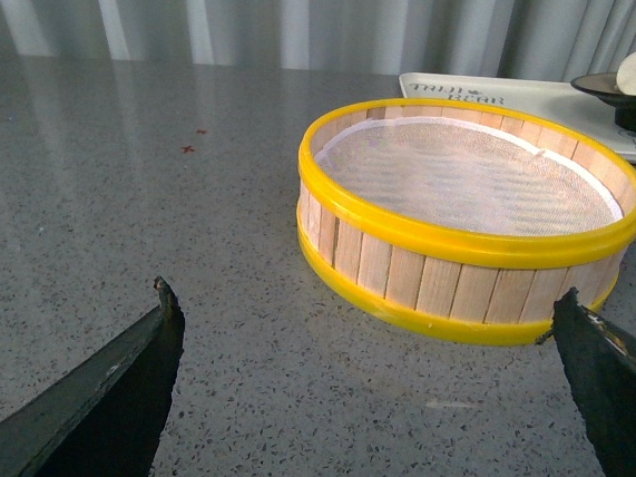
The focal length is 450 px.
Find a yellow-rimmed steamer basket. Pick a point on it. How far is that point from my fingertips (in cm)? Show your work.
Where the fingertips would meet: at (363, 314), depth ≈ 10.2 cm
Yellow-rimmed steamer basket: at (442, 281), depth ≈ 21.9 cm
Forward = object depth − fingertip depth = 21.9 − 10.2 = 11.7 cm
Right of the fingertips ≈ 4.9 cm
Down from the fingertips ≈ 0.9 cm
Distance = √(forward² + right² + down²) = √(11.7² + 4.9² + 0.9²) = 12.7 cm
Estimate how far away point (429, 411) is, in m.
0.199
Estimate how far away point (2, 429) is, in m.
0.062
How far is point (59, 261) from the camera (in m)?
0.280
